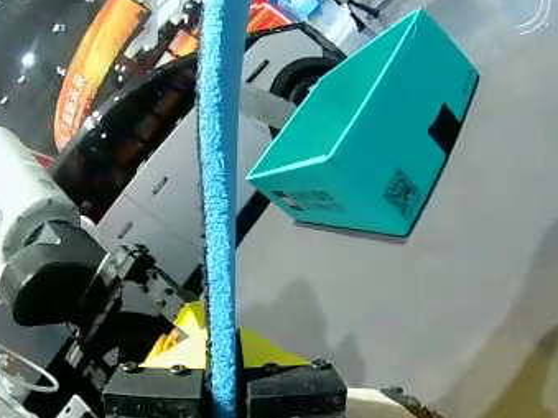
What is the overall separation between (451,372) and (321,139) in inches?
23.56

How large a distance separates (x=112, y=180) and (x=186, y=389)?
273.1 cm

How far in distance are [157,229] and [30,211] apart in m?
2.315

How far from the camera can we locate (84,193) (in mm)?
2400

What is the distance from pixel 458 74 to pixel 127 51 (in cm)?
732.5

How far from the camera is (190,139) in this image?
2.532m

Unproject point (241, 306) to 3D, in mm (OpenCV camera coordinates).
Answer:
(-71, 194, 669)

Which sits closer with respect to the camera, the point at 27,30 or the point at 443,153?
the point at 443,153

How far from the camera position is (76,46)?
5854 millimetres

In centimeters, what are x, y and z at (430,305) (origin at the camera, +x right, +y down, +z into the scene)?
(14.7, 9.0, 30.3)

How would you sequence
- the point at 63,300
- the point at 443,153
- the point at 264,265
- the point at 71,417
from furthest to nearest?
the point at 71,417
the point at 264,265
the point at 443,153
the point at 63,300

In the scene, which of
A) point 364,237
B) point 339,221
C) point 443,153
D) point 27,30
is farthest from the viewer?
point 27,30

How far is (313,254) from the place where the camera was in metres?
0.577

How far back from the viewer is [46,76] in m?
5.555

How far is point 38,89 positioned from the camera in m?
5.516

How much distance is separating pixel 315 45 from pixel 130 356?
3037mm

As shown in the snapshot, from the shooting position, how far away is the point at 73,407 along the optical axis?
162.6 cm

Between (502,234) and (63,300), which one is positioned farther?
(502,234)

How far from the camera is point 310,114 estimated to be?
748 millimetres

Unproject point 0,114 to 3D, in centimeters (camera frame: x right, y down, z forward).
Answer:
(-557.5, -197.5, 525.5)

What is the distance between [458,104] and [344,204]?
222mm

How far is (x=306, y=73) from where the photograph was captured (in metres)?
2.837

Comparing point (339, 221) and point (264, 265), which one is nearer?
point (339, 221)
